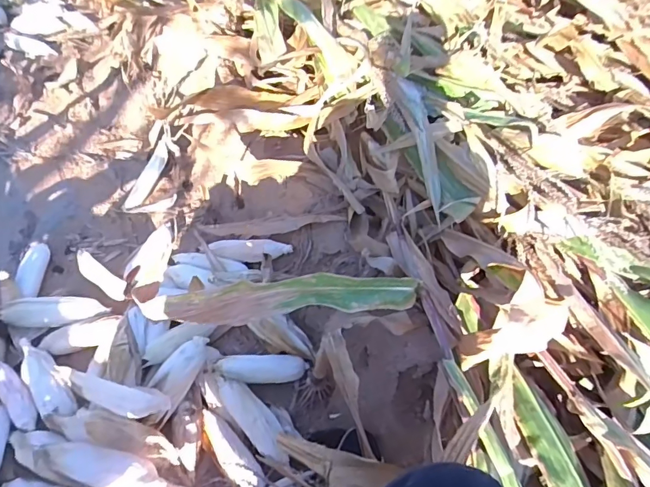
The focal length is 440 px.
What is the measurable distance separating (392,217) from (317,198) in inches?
8.99

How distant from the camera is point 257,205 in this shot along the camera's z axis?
4.106ft

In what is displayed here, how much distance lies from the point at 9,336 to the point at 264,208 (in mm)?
667

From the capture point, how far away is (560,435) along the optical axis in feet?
2.532

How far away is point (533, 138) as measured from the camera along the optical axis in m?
1.043

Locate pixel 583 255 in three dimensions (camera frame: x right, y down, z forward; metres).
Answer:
(0.615, 0.029, 1.037)

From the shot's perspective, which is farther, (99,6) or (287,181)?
(99,6)

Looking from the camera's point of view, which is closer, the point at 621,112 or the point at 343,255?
the point at 343,255

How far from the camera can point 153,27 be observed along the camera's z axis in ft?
5.789

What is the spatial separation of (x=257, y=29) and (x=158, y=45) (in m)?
0.551

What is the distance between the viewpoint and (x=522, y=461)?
2.478 feet

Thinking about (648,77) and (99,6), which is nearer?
(648,77)

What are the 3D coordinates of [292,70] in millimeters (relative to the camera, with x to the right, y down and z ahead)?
(-109, -572, 1438)

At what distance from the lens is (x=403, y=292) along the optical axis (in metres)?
0.891

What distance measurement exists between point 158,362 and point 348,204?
22.94 inches

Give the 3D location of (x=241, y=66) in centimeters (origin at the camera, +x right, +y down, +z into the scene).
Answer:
(-29.6, -62.4, 153.5)

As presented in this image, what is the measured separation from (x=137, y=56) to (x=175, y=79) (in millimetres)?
229

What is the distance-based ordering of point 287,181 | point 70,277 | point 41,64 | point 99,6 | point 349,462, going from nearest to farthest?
1. point 349,462
2. point 70,277
3. point 287,181
4. point 41,64
5. point 99,6

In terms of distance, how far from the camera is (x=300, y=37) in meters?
1.361

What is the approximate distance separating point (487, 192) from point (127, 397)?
33.18 inches

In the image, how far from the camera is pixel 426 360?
896 mm

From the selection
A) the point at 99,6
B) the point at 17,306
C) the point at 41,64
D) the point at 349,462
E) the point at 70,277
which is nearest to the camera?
the point at 349,462

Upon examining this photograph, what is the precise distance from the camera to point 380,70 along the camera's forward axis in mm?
1108
